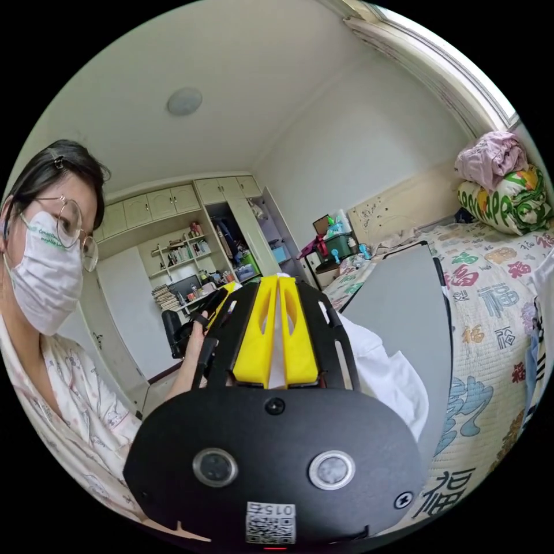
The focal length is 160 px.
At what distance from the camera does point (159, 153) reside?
275.3 cm

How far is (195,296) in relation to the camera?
423.0 cm

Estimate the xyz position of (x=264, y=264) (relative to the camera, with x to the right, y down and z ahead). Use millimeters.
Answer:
(-379, -568, 5255)

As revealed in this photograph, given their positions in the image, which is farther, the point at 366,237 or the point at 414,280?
the point at 366,237

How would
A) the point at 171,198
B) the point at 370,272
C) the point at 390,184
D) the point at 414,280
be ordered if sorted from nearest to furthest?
the point at 414,280 → the point at 370,272 → the point at 390,184 → the point at 171,198

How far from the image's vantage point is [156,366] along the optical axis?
397.4 cm

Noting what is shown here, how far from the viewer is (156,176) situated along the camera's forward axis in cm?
341.3

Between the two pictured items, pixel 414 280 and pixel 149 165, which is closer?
pixel 414 280

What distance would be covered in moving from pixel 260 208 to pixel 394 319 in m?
5.978

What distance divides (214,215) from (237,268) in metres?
2.041

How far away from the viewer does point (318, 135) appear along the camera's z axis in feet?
11.214

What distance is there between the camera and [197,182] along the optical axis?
438.6 cm

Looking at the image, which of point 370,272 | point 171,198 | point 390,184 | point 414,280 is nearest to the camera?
point 414,280

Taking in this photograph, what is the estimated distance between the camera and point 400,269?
5.094ft

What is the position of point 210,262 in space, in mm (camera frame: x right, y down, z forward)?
(-2232, -641, 5334)

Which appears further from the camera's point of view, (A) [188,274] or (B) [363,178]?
(A) [188,274]

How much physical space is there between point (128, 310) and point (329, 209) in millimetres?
6684

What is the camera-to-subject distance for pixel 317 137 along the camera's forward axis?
11.354 feet

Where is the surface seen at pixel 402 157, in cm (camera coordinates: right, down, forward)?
(280.9, -276.6, 236.2)

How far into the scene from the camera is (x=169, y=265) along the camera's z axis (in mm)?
4554

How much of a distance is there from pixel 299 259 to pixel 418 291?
375.6 cm

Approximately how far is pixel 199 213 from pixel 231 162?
6.718 ft

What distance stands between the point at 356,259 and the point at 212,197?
14.944 feet
